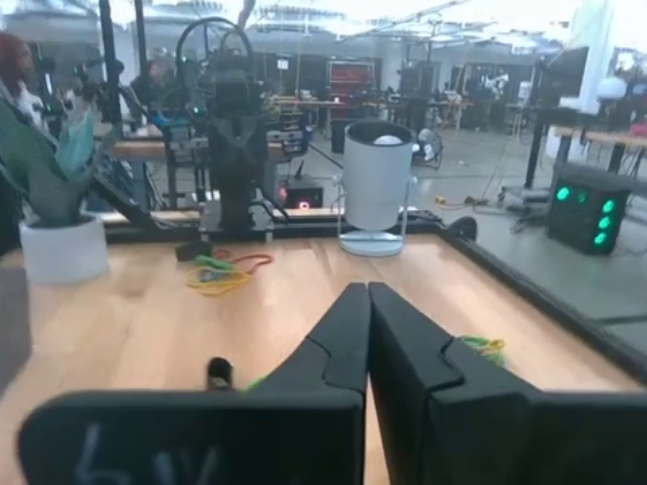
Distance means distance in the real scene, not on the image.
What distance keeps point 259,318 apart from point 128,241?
1.110ft

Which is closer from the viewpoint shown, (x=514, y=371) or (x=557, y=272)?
(x=514, y=371)

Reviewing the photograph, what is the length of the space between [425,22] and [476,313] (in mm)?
4203

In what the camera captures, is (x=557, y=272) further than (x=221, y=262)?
Yes

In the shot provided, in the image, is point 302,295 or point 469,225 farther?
point 469,225

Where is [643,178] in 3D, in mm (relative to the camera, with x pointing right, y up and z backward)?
(2475, 495, -3364)

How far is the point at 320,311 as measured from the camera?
1.709 feet

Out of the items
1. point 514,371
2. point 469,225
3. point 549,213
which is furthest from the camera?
point 549,213

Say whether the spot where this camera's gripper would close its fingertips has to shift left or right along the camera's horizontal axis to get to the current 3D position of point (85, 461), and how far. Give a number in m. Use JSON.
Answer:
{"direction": "left", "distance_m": 0.029}

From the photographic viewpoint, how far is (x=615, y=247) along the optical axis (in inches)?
133.43

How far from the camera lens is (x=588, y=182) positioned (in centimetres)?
339.2

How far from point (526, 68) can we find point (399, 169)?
4267 mm

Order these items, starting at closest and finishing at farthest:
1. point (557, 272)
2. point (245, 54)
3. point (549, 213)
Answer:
1. point (245, 54)
2. point (557, 272)
3. point (549, 213)

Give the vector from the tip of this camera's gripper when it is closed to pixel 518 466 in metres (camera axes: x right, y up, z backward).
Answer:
(0.009, -0.003, 0.068)

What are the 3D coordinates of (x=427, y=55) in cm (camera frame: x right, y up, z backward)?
(99.8, 178.5, -416.7)

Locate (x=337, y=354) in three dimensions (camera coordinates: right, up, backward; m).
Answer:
(0.002, -0.018, -0.071)

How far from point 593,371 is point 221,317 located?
387 mm

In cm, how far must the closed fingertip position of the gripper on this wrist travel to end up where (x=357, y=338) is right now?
3.3

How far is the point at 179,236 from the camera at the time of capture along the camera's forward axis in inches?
28.50

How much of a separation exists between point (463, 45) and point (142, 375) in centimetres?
450.3

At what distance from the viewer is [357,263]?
0.673 meters

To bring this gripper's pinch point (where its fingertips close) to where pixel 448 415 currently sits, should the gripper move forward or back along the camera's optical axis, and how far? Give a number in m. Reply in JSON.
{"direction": "back", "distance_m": 0.051}

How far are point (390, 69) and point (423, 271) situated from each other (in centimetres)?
392.9

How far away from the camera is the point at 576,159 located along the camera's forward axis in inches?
150.87

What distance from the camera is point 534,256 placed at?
127.23 inches

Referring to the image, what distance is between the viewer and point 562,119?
3.428 meters

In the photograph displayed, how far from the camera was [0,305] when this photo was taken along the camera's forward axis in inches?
13.70
